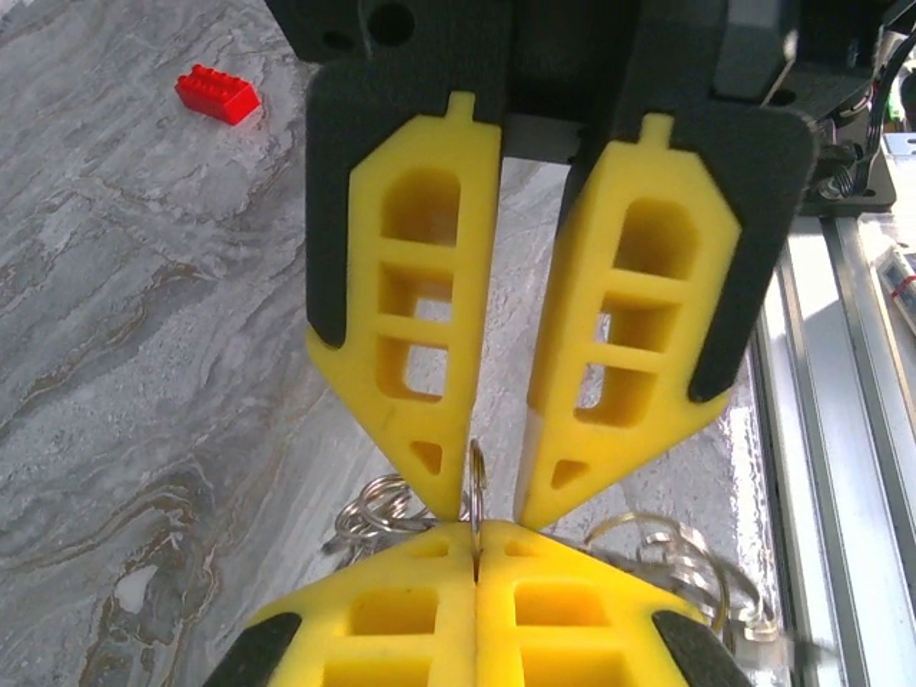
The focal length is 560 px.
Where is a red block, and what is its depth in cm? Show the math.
Pixel: (223, 96)
Edges: (177, 79), (254, 108)
Apparent span = sqrt((254 - 177)^2 + (108 - 79)^2) = 82 px
Real span ≈ 6.8 cm
Distance from the camera = focal length * real span / apparent span = 560 * 6.8 / 82 = 46.4 cm
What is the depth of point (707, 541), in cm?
24.7
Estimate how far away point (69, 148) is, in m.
0.466
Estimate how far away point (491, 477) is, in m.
0.274
